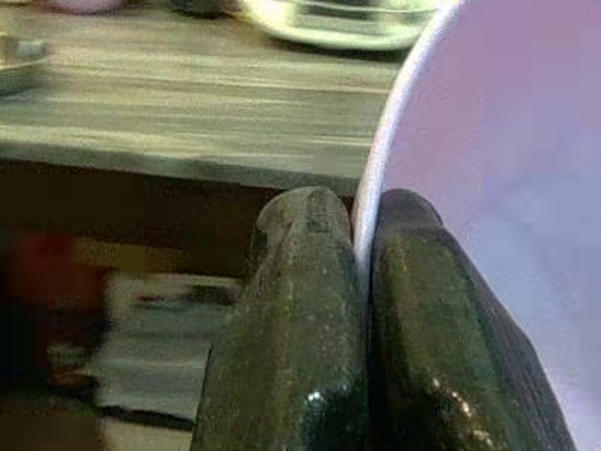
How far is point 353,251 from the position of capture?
2.97 inches

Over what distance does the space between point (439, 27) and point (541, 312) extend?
0.229 ft

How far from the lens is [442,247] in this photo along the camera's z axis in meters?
0.074

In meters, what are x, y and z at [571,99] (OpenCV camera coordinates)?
(0.053, -0.025, 0.121)

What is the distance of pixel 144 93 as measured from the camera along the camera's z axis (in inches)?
22.33

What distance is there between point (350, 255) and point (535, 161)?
0.069 meters

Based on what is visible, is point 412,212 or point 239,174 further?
point 239,174

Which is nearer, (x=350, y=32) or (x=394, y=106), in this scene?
(x=394, y=106)

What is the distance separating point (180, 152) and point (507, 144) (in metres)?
0.348

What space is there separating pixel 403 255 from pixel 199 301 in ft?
3.231

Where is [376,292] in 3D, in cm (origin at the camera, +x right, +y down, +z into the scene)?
(0.9, 0.8, 7.2)

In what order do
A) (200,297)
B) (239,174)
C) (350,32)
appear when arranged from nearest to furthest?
1. (239,174)
2. (350,32)
3. (200,297)

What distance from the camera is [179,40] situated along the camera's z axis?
79.4 centimetres

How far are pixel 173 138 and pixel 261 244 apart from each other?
0.407 m

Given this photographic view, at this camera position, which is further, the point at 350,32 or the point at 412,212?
the point at 350,32

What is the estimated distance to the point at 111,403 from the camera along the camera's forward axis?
34.66 inches

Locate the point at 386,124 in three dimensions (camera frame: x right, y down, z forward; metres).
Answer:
(0.012, -0.014, 0.086)

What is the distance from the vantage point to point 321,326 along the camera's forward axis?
62mm

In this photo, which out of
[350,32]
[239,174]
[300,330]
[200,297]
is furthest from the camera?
[200,297]

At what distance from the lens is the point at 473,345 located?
2.44 inches

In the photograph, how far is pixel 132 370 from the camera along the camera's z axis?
2.942 ft

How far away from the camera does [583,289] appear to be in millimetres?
131
